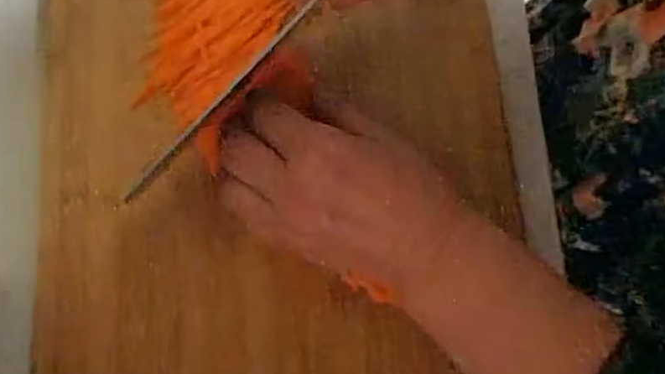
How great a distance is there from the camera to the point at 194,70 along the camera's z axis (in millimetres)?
382

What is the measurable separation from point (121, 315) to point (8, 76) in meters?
0.190

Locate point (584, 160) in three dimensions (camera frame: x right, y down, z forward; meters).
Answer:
(0.142, -0.018, 0.398)

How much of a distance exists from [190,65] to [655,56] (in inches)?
9.75

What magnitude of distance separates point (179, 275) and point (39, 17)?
0.206 metres

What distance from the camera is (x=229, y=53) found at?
382mm

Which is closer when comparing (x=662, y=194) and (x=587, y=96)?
(x=662, y=194)

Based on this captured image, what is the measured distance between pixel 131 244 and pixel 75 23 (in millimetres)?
156

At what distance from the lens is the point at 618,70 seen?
0.353 metres

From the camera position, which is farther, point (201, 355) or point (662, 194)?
point (201, 355)

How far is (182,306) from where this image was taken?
0.379m

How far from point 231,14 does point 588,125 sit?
0.721ft

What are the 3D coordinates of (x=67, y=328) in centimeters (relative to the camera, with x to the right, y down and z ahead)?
(-15.7, 8.4, 36.3)

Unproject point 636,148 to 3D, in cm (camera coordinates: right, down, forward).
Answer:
(14.9, -2.2, 35.0)

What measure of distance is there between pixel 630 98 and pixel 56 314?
0.336 metres

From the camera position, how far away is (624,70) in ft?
1.144

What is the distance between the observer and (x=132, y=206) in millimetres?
373

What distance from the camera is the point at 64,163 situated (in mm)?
377

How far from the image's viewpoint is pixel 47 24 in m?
0.400

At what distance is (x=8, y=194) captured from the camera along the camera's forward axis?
398 mm
